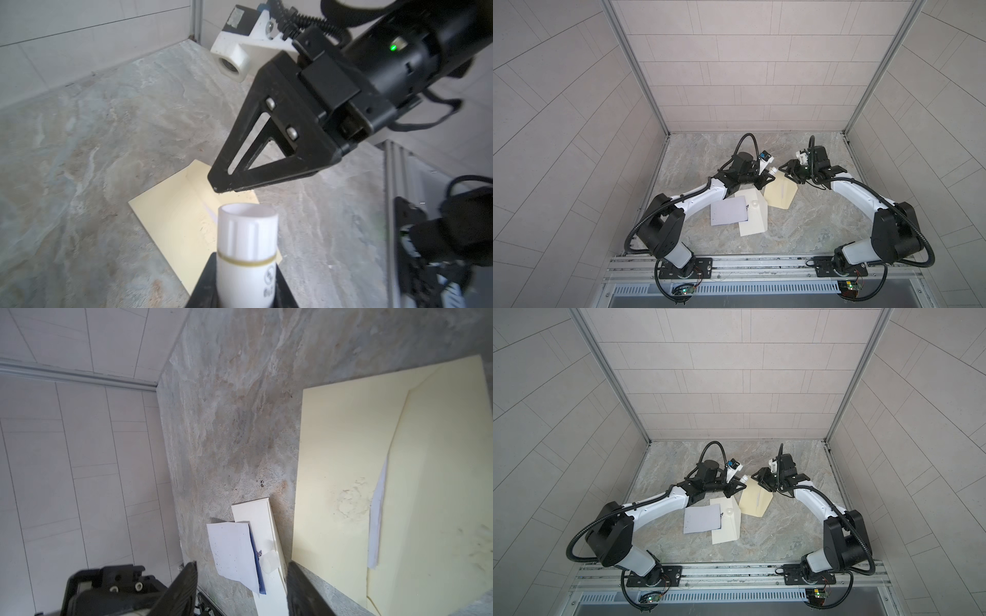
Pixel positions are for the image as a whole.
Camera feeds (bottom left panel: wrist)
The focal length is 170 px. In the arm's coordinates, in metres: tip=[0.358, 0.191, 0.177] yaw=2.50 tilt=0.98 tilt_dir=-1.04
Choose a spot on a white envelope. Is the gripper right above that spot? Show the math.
White envelope: pixel (253, 513)
Spot straight below the gripper: (351, 511)
Error right in the image: about -0.155 m
Error up in the image: about -0.047 m
Image right, in the arm's axes = (cos(yaw), sin(yaw)) = (cos(2.50), sin(2.50)) = (-0.801, 0.598)
Image up, in the arm's axes = (-sin(yaw), cos(yaw)) = (-0.598, -0.801)
Move = error right * image right + error up * image up = -0.155 * (-0.801, 0.598) + (-0.047) * (-0.598, -0.801) = (0.152, -0.055) m
New position = tip + move = (0.358, 0.191) + (0.152, -0.055) = (0.510, 0.136) m
Length of the move = sqrt(0.152^2 + (-0.055)^2) = 0.162 m
Lined up (within 0.02 m)? 0.162 >= 0.02, so no
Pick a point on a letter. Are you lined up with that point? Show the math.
Letter: pixel (377, 521)
Spot straight below the gripper: (351, 511)
Error right in the image: about 0.022 m
Error up in the image: about -0.003 m
Image right, in the arm's axes = (cos(yaw), sin(yaw)) = (cos(2.50), sin(2.50)) = (-0.801, 0.598)
Image up, in the arm's axes = (-sin(yaw), cos(yaw)) = (-0.598, -0.801)
Move = error right * image right + error up * image up = 0.022 * (-0.801, 0.598) + (-0.003) * (-0.598, -0.801) = (-0.016, 0.016) m
New position = tip + move = (0.358, 0.191) + (-0.016, 0.016) = (0.342, 0.207) m
Length of the move = sqrt((-0.016)^2 + 0.016^2) = 0.023 m
Lined up (within 0.02 m)? 0.023 >= 0.02, so no
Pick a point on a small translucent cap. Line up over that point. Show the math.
Small translucent cap: pixel (269, 563)
Spot straight below the gripper: (351, 511)
Error right in the image: about -0.108 m
Error up in the image: about -0.109 m
Image right, in the arm's axes = (cos(yaw), sin(yaw)) = (cos(2.50), sin(2.50)) = (-0.801, 0.598)
Image up, in the arm's axes = (-sin(yaw), cos(yaw)) = (-0.598, -0.801)
Move = error right * image right + error up * image up = -0.108 * (-0.801, 0.598) + (-0.109) * (-0.598, -0.801) = (0.152, 0.023) m
New position = tip + move = (0.358, 0.191) + (0.152, 0.023) = (0.510, 0.214) m
Length of the move = sqrt(0.152^2 + 0.023^2) = 0.154 m
Already lined up (within 0.02 m)? 0.154 >= 0.02, so no
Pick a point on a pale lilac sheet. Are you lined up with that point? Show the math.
Pale lilac sheet: pixel (232, 548)
Spot straight below the gripper: (351, 511)
Error right in the image: about -0.225 m
Error up in the image: about -0.142 m
Image right, in the arm's axes = (cos(yaw), sin(yaw)) = (cos(2.50), sin(2.50)) = (-0.801, 0.598)
Image up, in the arm's axes = (-sin(yaw), cos(yaw)) = (-0.598, -0.801)
Move = error right * image right + error up * image up = -0.225 * (-0.801, 0.598) + (-0.142) * (-0.598, -0.801) = (0.265, -0.021) m
New position = tip + move = (0.358, 0.191) + (0.265, -0.021) = (0.623, 0.170) m
Length of the move = sqrt(0.265^2 + (-0.021)^2) = 0.266 m
Lined up (within 0.02 m)? 0.266 >= 0.02, so no
